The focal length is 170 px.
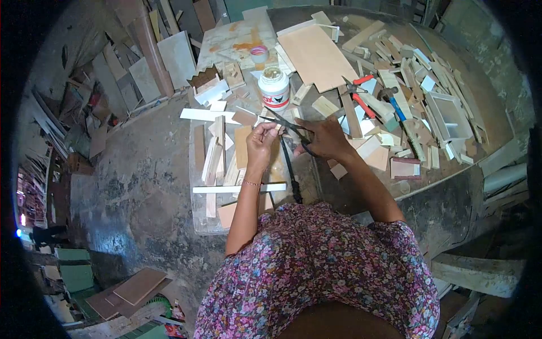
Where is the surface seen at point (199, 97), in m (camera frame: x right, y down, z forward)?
(-0.307, -0.282, 0.601)

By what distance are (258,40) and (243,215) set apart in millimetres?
880

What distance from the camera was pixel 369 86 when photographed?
1.706 feet

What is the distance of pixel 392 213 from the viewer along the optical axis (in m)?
0.29

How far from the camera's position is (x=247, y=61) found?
702 mm

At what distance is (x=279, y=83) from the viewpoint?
47.7 centimetres

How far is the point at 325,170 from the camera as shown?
482 mm

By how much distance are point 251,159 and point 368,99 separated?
1.369ft

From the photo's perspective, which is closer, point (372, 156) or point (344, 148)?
point (344, 148)

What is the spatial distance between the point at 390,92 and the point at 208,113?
2.280 ft

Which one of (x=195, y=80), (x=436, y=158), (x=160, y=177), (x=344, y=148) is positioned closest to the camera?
(x=344, y=148)

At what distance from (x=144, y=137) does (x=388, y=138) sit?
8.645ft

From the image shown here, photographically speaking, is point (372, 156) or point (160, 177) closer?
point (372, 156)

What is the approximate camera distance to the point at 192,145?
23.84 inches

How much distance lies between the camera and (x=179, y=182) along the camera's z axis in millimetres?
1566

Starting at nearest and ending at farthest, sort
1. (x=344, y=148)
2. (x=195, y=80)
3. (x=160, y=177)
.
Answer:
(x=344, y=148) < (x=195, y=80) < (x=160, y=177)

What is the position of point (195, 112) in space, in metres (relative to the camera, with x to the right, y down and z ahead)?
(-0.347, -0.235, 0.648)

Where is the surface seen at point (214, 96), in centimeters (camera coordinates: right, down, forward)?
(-25.3, -28.9, 62.7)

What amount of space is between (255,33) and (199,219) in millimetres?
992

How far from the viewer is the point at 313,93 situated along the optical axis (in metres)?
0.54

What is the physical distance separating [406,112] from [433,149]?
178mm

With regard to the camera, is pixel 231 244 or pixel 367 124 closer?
pixel 231 244

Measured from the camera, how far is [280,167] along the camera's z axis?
0.56m
